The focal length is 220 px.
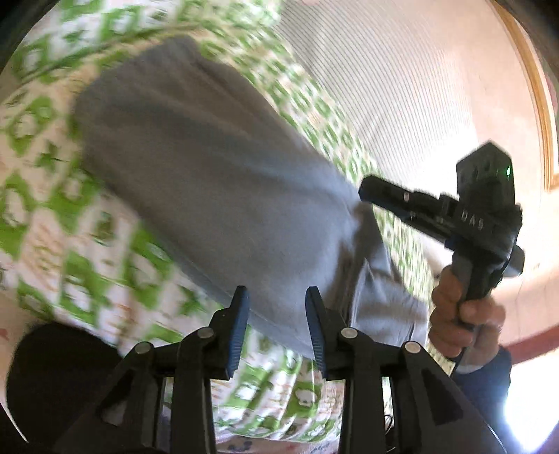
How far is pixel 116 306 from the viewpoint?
0.305 ft

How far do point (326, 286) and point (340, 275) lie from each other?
3.3 cm

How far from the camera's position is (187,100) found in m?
0.148

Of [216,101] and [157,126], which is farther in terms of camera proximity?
[216,101]

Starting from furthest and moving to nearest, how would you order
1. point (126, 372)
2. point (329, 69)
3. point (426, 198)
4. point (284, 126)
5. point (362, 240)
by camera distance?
point (329, 69), point (362, 240), point (284, 126), point (426, 198), point (126, 372)

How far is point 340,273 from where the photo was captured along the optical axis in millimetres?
246

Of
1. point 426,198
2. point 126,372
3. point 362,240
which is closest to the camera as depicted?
point 126,372

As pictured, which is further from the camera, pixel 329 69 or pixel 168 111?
pixel 329 69

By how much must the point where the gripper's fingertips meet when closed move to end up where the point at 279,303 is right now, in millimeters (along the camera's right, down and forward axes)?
(2, 24, 44)

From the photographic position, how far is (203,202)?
148 mm

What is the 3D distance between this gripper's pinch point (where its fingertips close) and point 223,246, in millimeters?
52

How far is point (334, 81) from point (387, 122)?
0.168 meters

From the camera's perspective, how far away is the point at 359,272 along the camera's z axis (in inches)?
10.07

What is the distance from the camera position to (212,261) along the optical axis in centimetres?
14.5

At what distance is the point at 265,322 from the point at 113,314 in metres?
0.116

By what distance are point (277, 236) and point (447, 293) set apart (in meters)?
0.173

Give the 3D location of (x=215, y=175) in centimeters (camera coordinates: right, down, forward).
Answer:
(-4.9, -4.5, 15.8)

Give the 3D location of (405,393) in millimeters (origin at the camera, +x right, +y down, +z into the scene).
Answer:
(43, 54, 47)

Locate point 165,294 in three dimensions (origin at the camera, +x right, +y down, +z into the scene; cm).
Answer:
(-7.1, 3.9, 11.9)

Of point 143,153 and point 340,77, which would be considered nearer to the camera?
point 143,153

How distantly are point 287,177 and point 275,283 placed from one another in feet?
0.334

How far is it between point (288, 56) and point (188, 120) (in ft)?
0.952

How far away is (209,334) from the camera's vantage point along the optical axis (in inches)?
2.92

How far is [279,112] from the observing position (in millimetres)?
245

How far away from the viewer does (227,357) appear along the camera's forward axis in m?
0.066

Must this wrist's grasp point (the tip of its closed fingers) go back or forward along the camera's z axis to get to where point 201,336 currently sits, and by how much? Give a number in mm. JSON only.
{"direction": "back", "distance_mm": 58}

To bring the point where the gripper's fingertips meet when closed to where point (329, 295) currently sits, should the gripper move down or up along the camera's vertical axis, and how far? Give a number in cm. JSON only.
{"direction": "down", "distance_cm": 3.4}
